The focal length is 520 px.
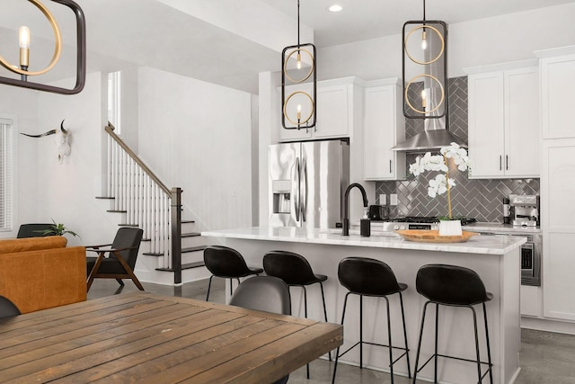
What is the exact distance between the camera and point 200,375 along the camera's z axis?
161 cm

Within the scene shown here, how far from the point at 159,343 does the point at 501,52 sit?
17.3ft

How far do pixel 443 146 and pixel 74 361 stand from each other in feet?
15.7

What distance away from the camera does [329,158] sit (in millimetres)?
6016

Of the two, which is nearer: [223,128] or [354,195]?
[354,195]

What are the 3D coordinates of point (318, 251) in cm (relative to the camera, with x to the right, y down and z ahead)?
(25, 48, 415)

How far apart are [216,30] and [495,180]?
11.3 feet

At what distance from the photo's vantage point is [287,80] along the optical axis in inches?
269

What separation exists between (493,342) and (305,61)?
158 inches

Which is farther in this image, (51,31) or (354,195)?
(354,195)

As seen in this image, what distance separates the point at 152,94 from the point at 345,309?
681 centimetres

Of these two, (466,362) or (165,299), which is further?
(466,362)

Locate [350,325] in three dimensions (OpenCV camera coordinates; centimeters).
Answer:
(49, 103, 397)

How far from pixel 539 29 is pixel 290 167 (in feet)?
10.3

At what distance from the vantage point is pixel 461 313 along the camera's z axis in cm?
348

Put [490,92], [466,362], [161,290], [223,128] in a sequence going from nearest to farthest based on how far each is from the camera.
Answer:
[466,362]
[490,92]
[161,290]
[223,128]

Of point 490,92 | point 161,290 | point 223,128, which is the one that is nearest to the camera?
point 490,92

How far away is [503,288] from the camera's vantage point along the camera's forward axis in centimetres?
334

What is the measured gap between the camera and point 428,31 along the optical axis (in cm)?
598

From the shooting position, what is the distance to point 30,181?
9.88m

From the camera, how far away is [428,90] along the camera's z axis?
589 cm

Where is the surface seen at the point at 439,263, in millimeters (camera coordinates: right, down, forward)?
(1011, 477, 3418)

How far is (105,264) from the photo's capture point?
6.62 m
